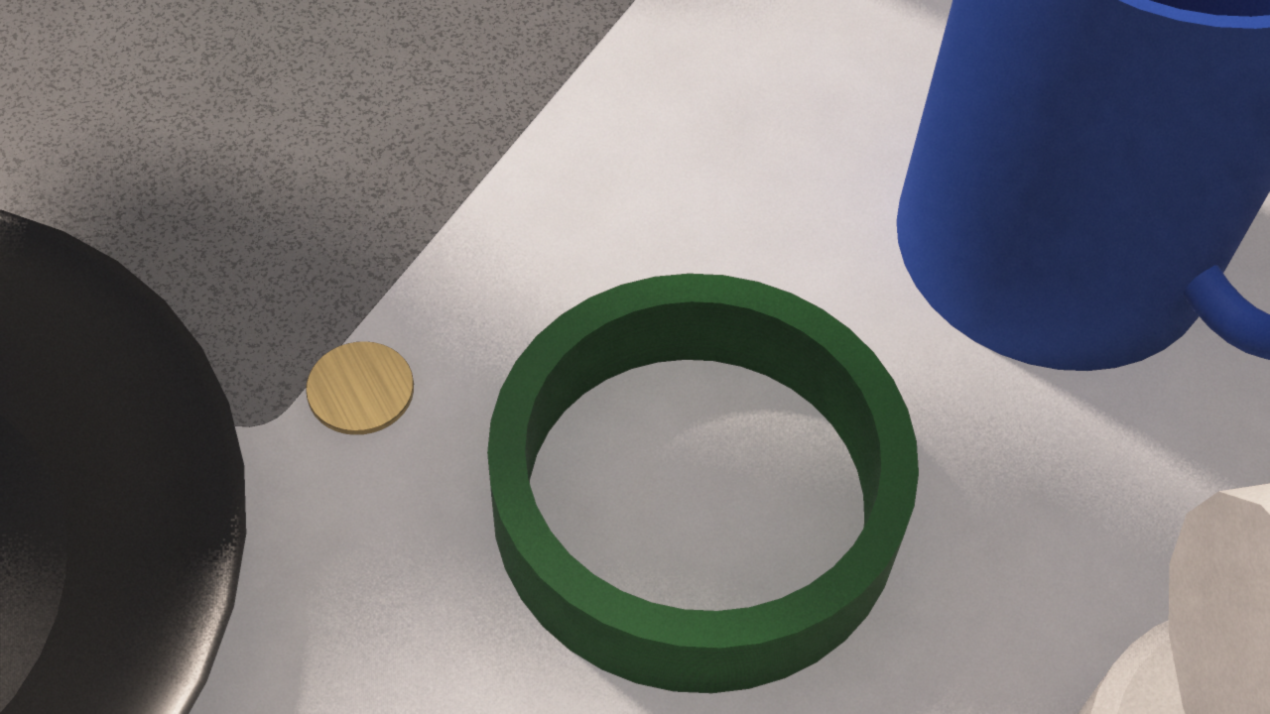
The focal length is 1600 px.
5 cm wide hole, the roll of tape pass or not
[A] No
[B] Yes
A
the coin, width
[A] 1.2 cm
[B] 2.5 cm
B
